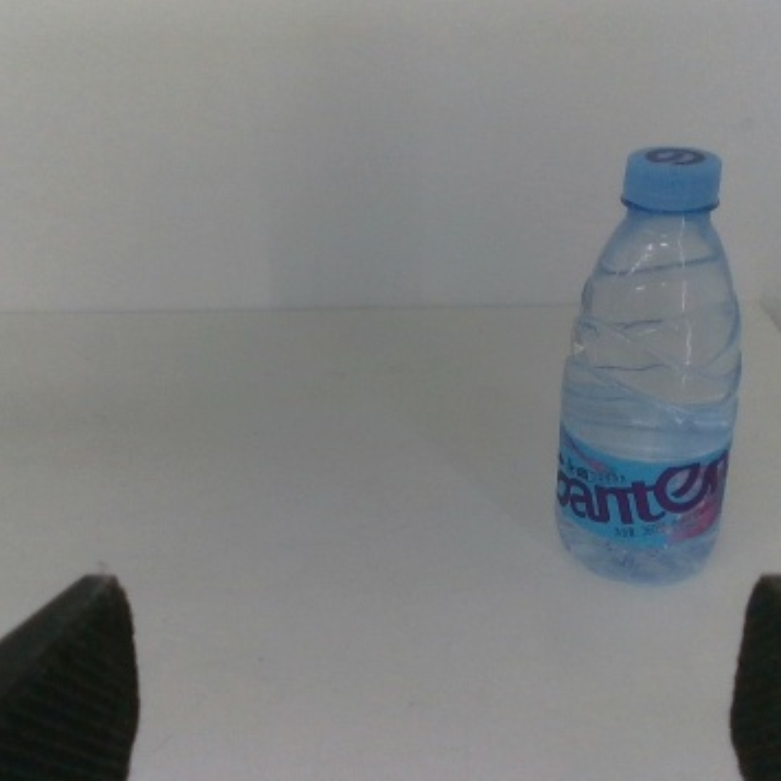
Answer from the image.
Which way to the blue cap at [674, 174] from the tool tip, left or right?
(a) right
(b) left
a
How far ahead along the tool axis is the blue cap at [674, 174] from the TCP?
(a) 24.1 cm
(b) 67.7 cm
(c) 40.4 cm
a
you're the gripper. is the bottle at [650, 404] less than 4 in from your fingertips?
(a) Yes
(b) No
b
